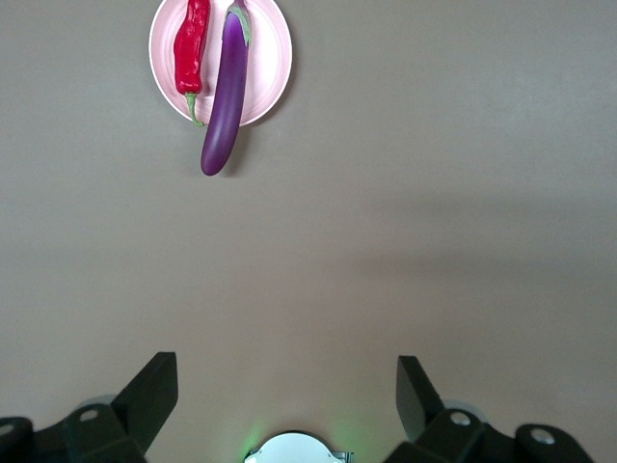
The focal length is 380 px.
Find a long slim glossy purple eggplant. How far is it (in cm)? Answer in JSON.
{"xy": [224, 125], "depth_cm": 49.1}
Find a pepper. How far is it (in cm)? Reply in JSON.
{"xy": [189, 43], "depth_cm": 49.7}
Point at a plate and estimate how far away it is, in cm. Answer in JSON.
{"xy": [268, 69], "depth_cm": 52.7}
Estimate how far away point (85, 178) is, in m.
0.578
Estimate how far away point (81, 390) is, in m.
0.667
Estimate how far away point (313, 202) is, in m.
0.575
